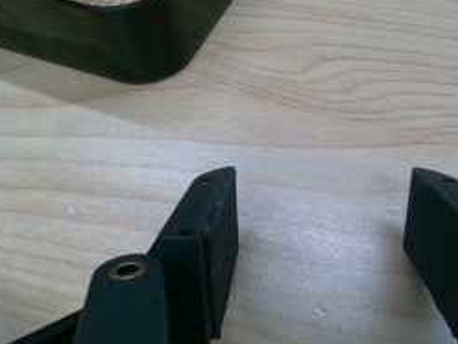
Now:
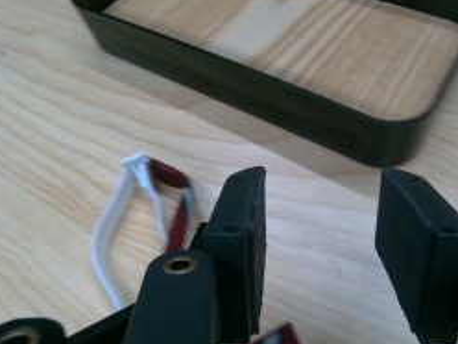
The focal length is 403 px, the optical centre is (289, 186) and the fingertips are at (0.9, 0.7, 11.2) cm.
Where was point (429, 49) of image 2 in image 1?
out of view
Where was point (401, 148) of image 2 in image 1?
[165, 57]
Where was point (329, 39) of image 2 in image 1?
out of view
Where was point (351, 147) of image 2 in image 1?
[106, 63]
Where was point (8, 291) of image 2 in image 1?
out of view
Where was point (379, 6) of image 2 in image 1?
out of view
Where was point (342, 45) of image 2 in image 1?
out of view
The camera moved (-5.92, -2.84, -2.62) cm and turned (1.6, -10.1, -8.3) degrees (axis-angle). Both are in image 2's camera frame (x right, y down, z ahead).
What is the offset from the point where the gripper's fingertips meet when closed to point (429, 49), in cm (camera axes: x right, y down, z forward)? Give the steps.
In image 1: out of view, so can't triangulate
Depth by eye ≈ 19.5 cm
Right of the camera = (x − centre x) × depth / focal length = (429 − 289) × 19.5 / 403 = 6.8 cm
Down from the camera = (y − centre y) × depth / focal length = (49 − 186) × 19.5 / 403 = -6.6 cm
Offset = (right, down, depth) − fingertips = (6.8, -6.6, 19.5) − (0.9, 0.7, 11.2) = (5.9, -7.3, 8.3) cm
Between the fingers? no
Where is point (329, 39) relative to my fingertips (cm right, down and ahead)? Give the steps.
In image 1: out of view, so can't triangulate
Depth by eye ≈ 20.4 cm
Right of the camera = (x − centre x) × depth / focal length = (329 − 289) × 20.4 / 403 = 2.0 cm
Down from the camera = (y − centre y) × depth / focal length = (39 − 186) × 20.4 / 403 = -7.4 cm
Offset = (right, down, depth) − fingertips = (2.0, -7.4, 20.4) − (0.9, 0.7, 11.2) = (1.1, -8.1, 9.2) cm
Between the fingers? no
